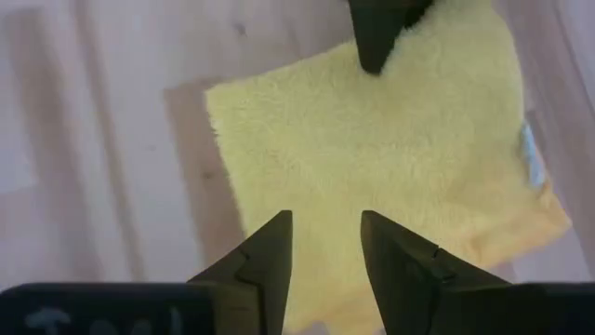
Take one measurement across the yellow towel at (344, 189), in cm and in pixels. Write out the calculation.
True size: about 17.0 cm
Edge pixels: (244, 229), (522, 120)
Size in the image = sqrt((522 - 244)^2 + (229 - 120)^2) = 299 px
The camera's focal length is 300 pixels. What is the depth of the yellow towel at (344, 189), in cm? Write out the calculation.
Depth = focal length * true size / size in the image = 300 * 17.0 / 299 = 17.1 cm
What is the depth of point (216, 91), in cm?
17.2
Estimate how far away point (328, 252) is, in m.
0.165
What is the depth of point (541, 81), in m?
0.177
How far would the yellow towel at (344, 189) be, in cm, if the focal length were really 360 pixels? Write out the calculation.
Depth = focal length * true size / size in the image = 360 * 17.0 / 299 = 20.5 cm
